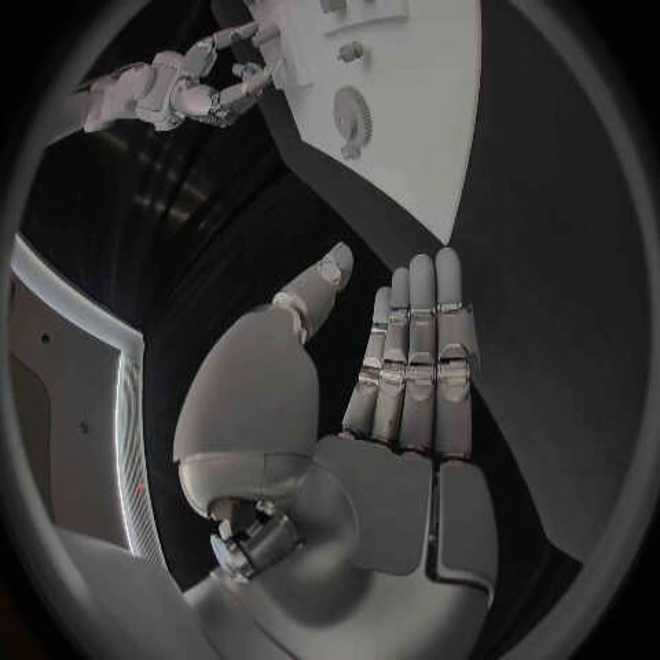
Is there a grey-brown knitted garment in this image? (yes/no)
No.
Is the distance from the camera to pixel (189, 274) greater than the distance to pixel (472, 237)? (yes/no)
Yes.
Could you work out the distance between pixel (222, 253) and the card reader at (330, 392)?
This photo doesn't show any card reader.
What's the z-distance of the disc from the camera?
Approx. 5.8 inches.
